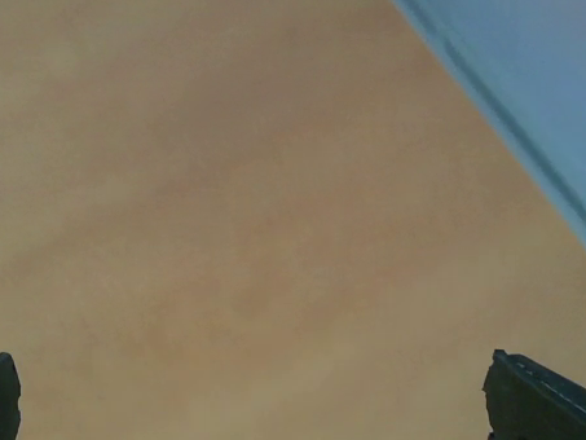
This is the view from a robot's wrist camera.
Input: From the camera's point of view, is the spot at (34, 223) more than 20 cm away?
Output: yes
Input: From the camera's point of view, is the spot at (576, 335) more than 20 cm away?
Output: yes
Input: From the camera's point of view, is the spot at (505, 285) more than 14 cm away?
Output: yes
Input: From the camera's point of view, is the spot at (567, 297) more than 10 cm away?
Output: yes
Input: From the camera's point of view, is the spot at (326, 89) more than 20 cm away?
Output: yes
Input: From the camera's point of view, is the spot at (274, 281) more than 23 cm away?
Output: yes
